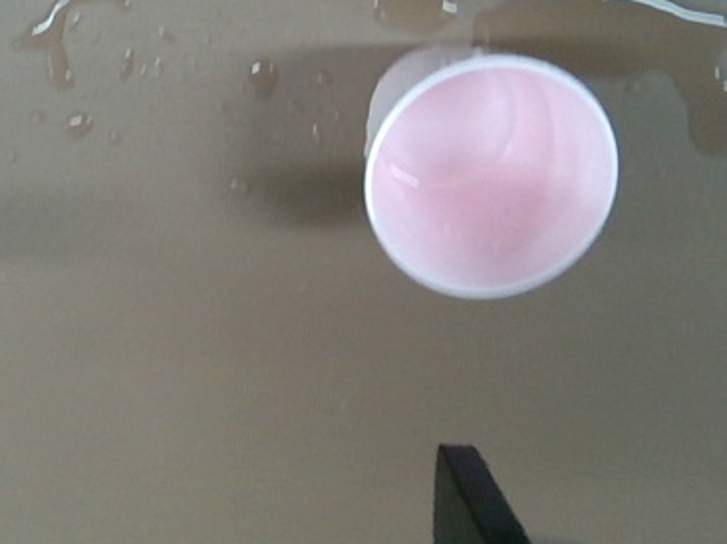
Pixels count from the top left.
[request] Determine whether the gripper is lined up with the pink cup to a tolerance of 5 centimetres. (Y/N)
[reply] N.
[request] Please estimate how far the pink cup lies ahead of the gripper tips along its pointing axis.
[reply] About 15.0 centimetres.
